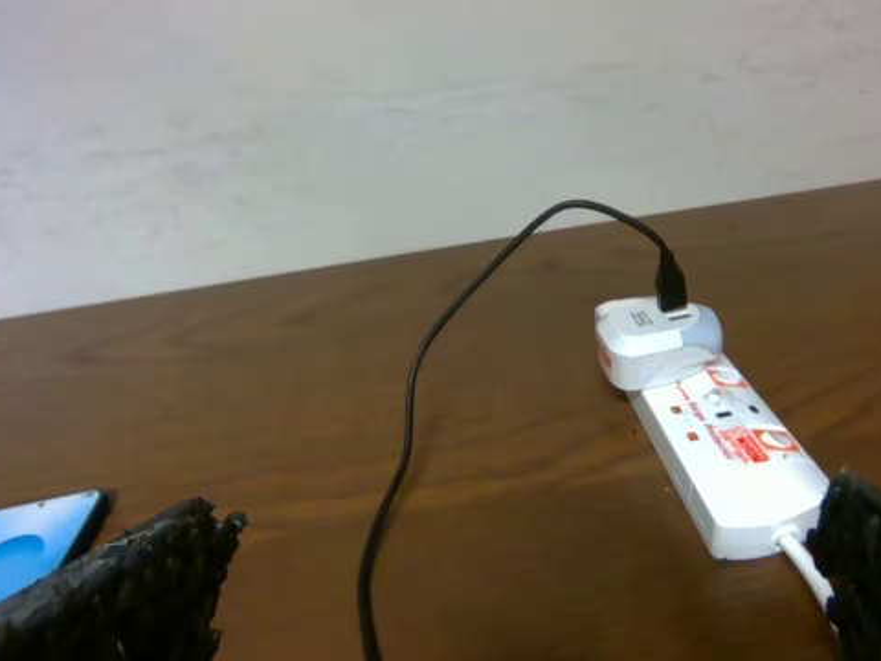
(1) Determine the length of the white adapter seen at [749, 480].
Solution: 5.9 inches
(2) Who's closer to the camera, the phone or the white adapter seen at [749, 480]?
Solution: The white adapter
